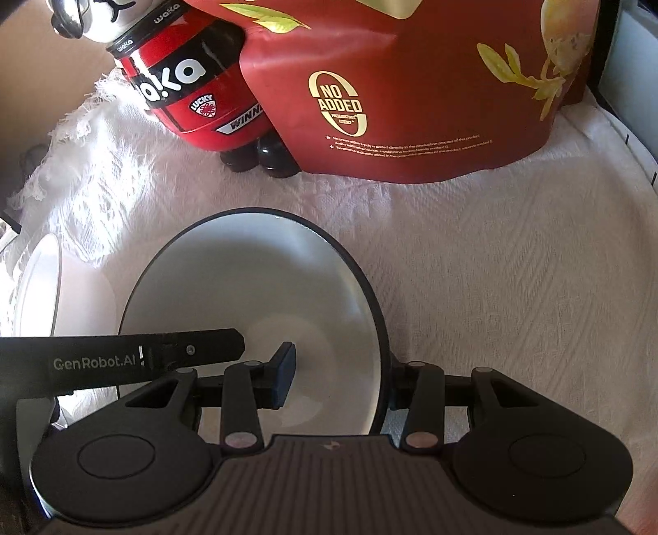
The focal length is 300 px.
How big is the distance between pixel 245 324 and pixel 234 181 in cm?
13.3

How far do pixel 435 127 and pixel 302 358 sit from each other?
0.446 ft

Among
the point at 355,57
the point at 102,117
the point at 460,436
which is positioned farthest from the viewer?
the point at 102,117

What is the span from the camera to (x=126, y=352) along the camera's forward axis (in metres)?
0.111

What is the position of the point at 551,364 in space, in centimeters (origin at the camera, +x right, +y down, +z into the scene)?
(12.2, 4.9, 13.3)

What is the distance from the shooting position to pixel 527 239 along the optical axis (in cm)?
15.7

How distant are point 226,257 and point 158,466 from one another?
0.374 ft

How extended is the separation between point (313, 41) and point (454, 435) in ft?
0.625

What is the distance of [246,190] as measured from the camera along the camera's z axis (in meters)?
0.230

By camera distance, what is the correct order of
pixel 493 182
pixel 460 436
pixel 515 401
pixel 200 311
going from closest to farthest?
pixel 515 401 < pixel 460 436 < pixel 200 311 < pixel 493 182

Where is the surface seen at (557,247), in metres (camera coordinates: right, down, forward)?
(0.138, -0.018, 0.149)

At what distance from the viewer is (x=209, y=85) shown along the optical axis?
0.431 feet

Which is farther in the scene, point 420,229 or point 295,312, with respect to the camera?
point 420,229

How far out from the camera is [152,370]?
10.9 centimetres

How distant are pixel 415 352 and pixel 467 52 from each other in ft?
0.495

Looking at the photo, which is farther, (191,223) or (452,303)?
(191,223)

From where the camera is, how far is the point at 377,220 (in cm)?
19.0

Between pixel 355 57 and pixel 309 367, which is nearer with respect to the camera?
pixel 355 57

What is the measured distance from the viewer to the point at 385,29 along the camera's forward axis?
0.278 feet

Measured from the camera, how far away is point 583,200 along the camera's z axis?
0.149 m

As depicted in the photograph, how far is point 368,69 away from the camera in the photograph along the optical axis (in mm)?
107

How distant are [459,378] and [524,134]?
0.158 meters

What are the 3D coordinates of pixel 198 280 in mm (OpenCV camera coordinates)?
(-67, 2, 146)
